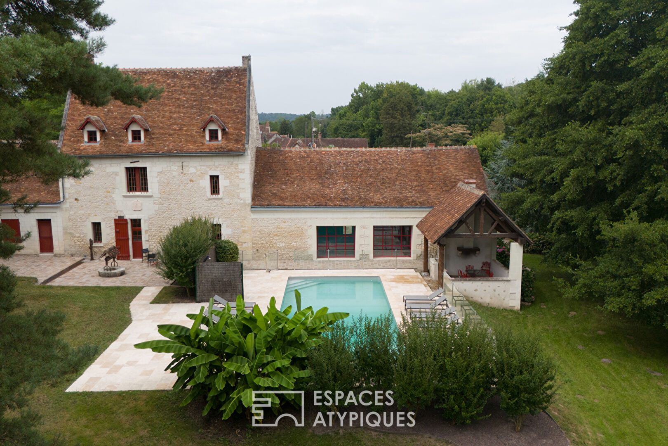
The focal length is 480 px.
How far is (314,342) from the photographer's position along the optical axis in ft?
32.7

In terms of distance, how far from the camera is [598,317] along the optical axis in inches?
711

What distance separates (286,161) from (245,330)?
15.1m

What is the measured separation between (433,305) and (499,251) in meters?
7.85

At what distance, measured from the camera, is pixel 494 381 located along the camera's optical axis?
10195 mm

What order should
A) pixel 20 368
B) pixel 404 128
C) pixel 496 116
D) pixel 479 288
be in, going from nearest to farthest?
pixel 20 368, pixel 479 288, pixel 496 116, pixel 404 128

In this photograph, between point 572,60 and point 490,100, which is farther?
point 490,100

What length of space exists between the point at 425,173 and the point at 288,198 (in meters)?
7.02

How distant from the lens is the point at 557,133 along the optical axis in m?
19.6

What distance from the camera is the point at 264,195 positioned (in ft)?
74.0

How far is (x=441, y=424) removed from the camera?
10.1m

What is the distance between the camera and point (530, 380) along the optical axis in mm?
9516

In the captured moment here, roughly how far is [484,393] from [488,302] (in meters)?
8.90

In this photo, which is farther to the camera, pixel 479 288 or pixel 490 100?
pixel 490 100

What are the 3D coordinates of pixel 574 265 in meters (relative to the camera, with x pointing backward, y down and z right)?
(-20.06, 1.77, 10.09)

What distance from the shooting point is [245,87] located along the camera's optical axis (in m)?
23.7

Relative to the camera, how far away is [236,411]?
10055 mm

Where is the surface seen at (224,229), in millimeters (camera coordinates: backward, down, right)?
(-22359, 318, -5099)

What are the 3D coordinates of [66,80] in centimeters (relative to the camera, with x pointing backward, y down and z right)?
(-739, -220, -413)

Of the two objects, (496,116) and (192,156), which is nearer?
(192,156)

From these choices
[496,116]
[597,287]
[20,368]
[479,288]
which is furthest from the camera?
[496,116]

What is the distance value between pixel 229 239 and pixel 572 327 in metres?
14.7

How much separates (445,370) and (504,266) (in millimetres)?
11485
